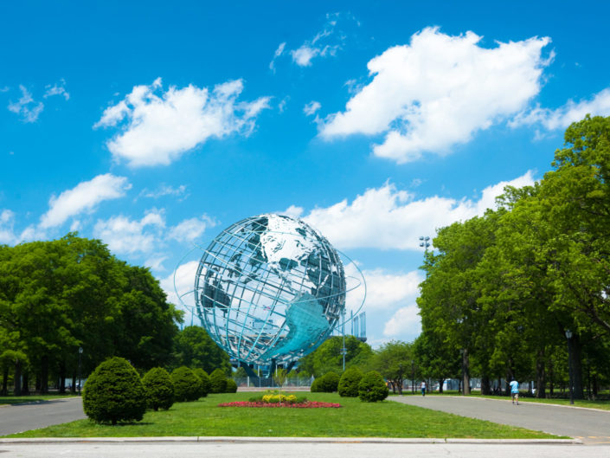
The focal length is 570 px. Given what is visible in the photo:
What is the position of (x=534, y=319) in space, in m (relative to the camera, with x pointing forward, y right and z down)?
(37.03, 14.79, 5.86)

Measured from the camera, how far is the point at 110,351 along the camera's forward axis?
50094 mm

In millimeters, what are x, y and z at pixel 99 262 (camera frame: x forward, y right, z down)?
(52094, -18611, 3063)

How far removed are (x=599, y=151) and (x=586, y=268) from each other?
5.66m

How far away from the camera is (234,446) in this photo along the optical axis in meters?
12.6

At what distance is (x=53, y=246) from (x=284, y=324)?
19.9 metres

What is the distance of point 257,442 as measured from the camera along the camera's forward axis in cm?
1323

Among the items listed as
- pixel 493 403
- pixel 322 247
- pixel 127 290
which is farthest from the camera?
pixel 127 290

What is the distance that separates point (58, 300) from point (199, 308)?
10.6 m

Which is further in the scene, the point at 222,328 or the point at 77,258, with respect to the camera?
the point at 77,258

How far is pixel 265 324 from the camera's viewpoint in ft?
120

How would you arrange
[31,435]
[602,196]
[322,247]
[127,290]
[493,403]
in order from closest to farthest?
[31,435], [602,196], [493,403], [322,247], [127,290]

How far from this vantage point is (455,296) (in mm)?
43875

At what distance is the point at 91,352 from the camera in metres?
49.7

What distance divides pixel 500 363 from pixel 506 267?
580 inches

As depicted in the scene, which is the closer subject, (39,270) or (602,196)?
(602,196)

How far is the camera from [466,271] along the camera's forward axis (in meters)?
42.1

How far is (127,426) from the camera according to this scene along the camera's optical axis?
643 inches

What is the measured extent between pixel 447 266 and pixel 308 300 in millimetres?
15146

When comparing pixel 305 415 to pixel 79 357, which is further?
pixel 79 357

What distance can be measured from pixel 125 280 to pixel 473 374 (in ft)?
158

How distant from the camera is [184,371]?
34.7 m

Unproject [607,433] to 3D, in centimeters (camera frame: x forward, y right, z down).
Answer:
(1552, 819, 552)
